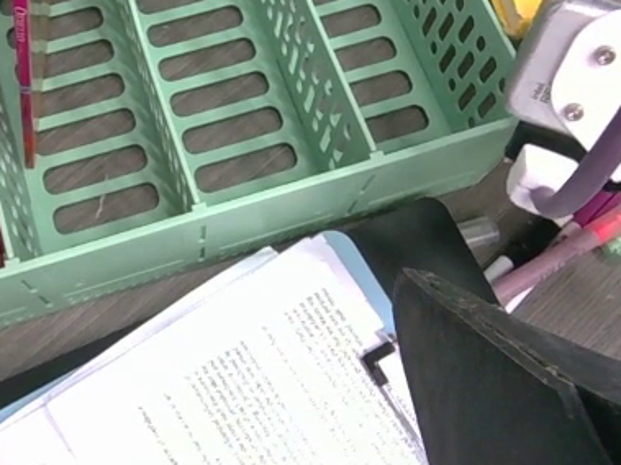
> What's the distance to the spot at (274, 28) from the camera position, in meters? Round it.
About 0.40 meters
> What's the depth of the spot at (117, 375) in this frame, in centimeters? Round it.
About 33 centimeters
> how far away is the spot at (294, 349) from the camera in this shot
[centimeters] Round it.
About 34 centimeters
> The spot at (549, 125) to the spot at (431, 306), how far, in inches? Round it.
About 5 inches
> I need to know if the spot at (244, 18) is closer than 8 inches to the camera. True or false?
False
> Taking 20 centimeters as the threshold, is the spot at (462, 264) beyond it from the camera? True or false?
True
